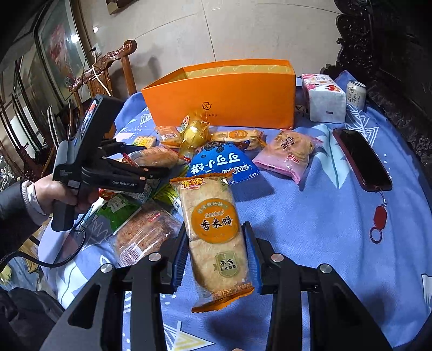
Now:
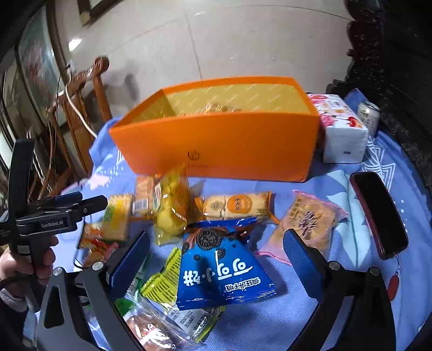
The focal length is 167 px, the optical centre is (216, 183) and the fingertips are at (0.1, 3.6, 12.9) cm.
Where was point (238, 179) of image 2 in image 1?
[240, 126]
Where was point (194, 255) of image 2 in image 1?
[201, 155]
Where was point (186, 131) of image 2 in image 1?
[203, 86]
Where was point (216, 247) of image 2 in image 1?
[217, 147]
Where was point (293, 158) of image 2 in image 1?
[280, 107]
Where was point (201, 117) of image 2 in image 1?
[213, 76]
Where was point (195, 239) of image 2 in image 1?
[203, 147]
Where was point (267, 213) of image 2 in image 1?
[258, 140]
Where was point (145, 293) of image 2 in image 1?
[155, 197]
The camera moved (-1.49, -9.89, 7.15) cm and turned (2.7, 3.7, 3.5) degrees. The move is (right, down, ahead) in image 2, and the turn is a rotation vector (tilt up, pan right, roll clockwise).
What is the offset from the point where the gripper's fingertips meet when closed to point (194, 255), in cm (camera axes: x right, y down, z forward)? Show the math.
Same point in image 1: (201, 155)
Lens distortion: small
Without the rotation = (201, 155) rotated by (-2.7, -3.7, -3.5) degrees = (189, 164)
Shift in y = 164 − 255 = -91 px
Pixels from centre = 164 − 183 = -19 px
Depth = (focal length × move down − pixels from centre × move ahead) ÷ shift = (167 × (-9.89) − (-19) × 7.15) ÷ (-91) = (-1651.63 − (-135.85)) ÷ (-91) = -1515.78 ÷ (-91) = 16.7 cm
Right of the camera ≈ -2.4 cm
Down from the camera ≈ 7.6 cm
Offset = (right, down, depth) − fingertips = (-2.4, 7.6, 16.7) − (0.1, 3.6, 12.9) = (-2.5, 4.0, 3.8) cm
Between the fingers? no
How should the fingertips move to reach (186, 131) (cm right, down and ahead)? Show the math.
Same point in image 1: (203, 86)
Lens distortion: too large to triangulate
Estimated depth ≈ 21.5 cm
Right of the camera ≈ -4.0 cm
Down from the camera ≈ -7.1 cm
Offset = (right, down, depth) − fingertips = (-4.0, -7.1, 21.5) − (0.1, 3.6, 12.9) = (-4.1, -10.7, 8.6) cm
Between the fingers? no
